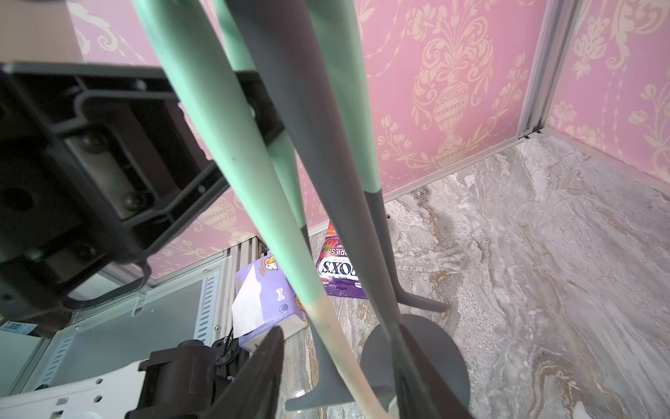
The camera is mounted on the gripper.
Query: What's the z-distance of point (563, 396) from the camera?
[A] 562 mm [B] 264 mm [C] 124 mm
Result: B
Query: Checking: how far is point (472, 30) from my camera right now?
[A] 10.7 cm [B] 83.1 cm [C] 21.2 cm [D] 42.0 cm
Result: D
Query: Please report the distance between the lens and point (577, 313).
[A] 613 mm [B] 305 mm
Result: B
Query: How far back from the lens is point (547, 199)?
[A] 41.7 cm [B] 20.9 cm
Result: A
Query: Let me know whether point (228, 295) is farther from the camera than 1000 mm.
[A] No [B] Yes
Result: A
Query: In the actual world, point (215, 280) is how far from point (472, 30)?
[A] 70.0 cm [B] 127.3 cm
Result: A
